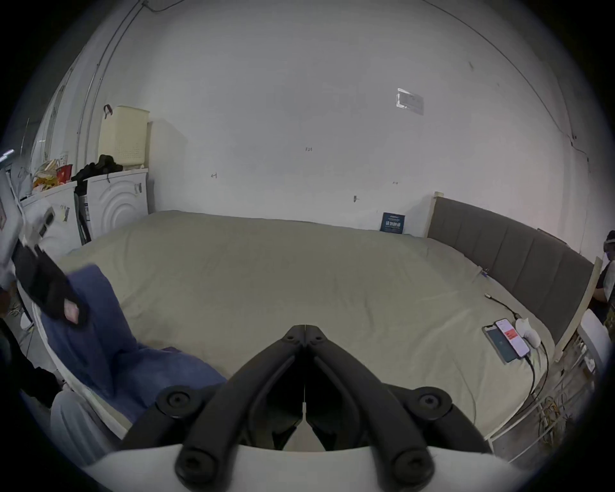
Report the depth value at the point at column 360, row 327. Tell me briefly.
About 34.9 cm.
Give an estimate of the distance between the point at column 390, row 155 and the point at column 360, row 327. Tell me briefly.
Roughly 112.7 cm.
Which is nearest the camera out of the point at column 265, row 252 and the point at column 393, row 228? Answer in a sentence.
It's the point at column 265, row 252.
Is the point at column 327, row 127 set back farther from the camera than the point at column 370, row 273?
yes
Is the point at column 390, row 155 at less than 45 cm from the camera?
no
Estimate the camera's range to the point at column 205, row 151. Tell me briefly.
104.1 cm or so.
